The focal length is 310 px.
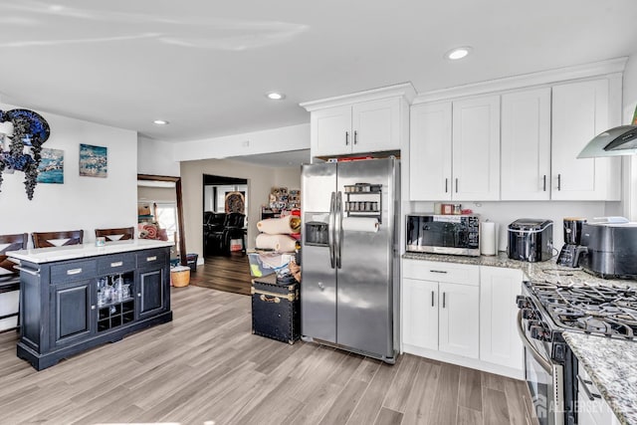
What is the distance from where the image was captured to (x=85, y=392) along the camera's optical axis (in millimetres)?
2271

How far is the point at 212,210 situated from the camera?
307 inches

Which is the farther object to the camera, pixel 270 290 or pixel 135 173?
pixel 135 173

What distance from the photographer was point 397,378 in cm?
247

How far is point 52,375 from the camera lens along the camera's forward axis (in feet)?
8.16

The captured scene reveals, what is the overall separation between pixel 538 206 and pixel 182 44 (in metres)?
3.21

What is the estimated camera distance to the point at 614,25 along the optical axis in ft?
6.05

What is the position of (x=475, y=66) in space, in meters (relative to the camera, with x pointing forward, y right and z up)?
(2.39, 1.21, 1.13)

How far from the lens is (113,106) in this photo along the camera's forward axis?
346cm

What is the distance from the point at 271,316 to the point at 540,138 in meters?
2.92

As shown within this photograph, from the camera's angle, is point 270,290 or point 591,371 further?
point 270,290

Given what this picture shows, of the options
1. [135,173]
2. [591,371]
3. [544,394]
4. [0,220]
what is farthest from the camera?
[135,173]

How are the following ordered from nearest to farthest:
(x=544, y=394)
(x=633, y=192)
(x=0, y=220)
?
(x=544, y=394)
(x=633, y=192)
(x=0, y=220)

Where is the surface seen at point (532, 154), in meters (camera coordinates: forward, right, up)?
(2.57, 1.79, 0.48)

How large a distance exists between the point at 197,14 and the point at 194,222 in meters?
5.37

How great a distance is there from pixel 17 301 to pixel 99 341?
151cm

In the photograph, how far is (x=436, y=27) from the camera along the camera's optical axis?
6.17ft

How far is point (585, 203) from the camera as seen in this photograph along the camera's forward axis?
265cm

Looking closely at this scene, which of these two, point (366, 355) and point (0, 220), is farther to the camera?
point (0, 220)

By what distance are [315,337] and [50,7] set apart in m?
3.08

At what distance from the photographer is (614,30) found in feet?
6.23

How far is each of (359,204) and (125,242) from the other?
105 inches

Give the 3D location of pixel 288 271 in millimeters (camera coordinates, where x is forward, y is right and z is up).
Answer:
(3240, -318, -616)
